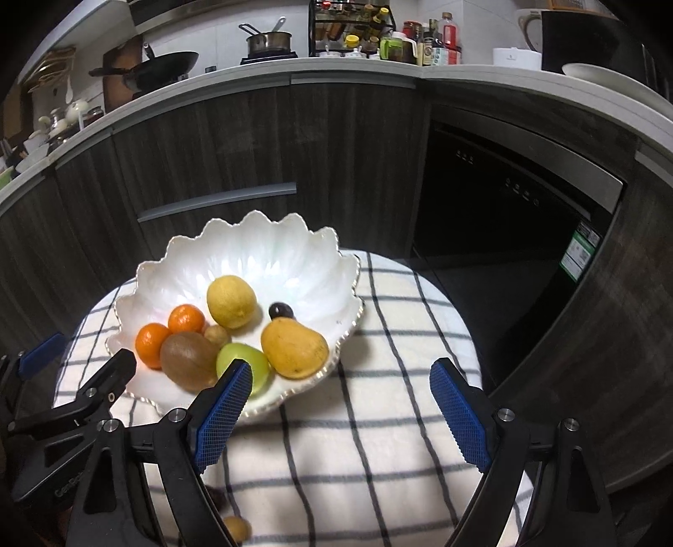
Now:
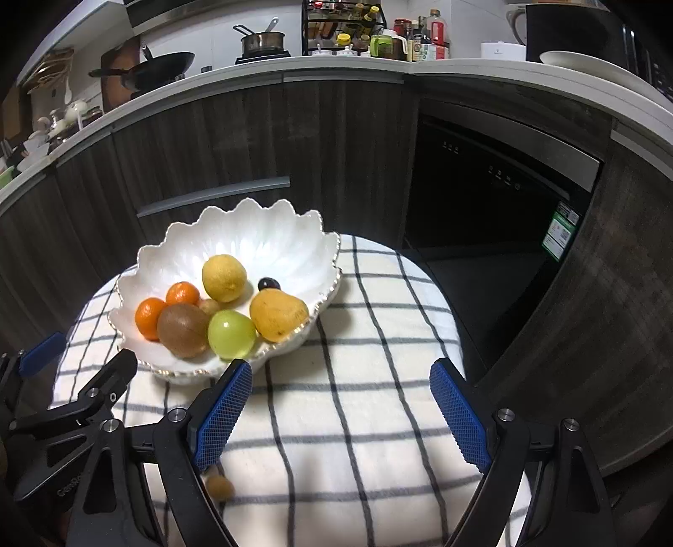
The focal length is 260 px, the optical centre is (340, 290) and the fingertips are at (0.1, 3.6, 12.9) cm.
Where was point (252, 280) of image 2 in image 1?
[262, 303]
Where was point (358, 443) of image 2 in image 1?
[379, 482]
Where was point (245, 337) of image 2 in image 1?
[258, 372]
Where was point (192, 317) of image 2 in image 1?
[198, 350]
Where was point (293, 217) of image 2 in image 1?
[305, 234]
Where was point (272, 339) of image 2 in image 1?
[288, 375]
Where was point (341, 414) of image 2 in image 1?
[361, 453]
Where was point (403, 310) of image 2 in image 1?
[423, 337]
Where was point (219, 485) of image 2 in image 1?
[236, 527]
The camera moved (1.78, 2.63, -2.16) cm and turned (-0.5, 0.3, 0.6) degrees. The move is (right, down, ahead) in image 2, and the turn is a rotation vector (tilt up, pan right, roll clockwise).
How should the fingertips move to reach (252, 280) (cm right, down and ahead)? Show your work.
Match in image 1: (262, 303)
Lens distortion: small
With the camera's turn undone = (262, 303) rotated by (0.5, -0.3, -0.6) degrees = (261, 302)
Disparity in y = 302 - 280 = 22 px
Pixels from centre = 302 - 290 = 12 px
Depth = (focal length * move down - pixels from centre * move ahead) / disparity = (260 * 2.63 - 12 * (-2.16)) / 22 = (683.8 - (-25.92)) / 22 = 709.72 / 22 = 32.3 cm
Right of the camera ~ -11.4 cm
Down from the camera ~ -1.3 cm
Offset = (right, down, depth) - fingertips = (-11.4, -1.3, 32.3) - (0.1, 3.6, 12.9) = (-11.5, -4.9, 19.4) cm
If I closed now, would that point be between the fingertips? no
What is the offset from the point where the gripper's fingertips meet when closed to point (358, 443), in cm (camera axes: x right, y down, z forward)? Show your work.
Match in image 1: (379, 482)
Lens distortion: too large to triangulate
Depth ~ 19.3 cm
Right of the camera ~ 1.5 cm
Down from the camera ~ 13.0 cm
Offset = (right, down, depth) - fingertips = (1.5, 13.0, 19.3) - (0.1, 3.6, 12.9) = (1.4, 9.4, 6.4) cm
If I closed now, would that point be between the fingertips? no
